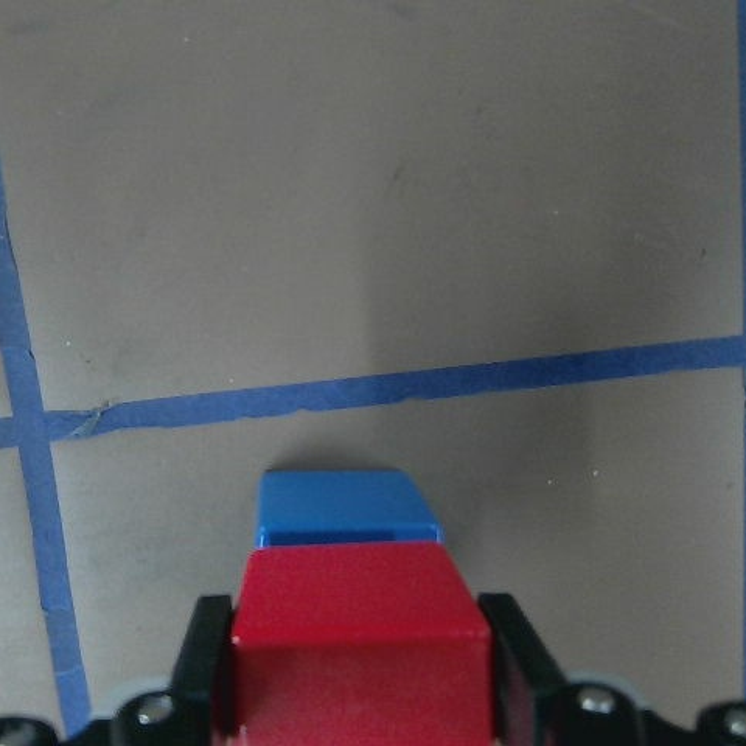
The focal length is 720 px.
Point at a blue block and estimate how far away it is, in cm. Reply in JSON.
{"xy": [345, 505], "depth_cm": 20.4}
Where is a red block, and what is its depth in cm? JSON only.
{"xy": [358, 647], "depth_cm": 13.6}
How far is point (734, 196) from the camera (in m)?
0.228
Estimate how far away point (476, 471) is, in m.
0.239
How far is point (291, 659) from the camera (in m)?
0.136
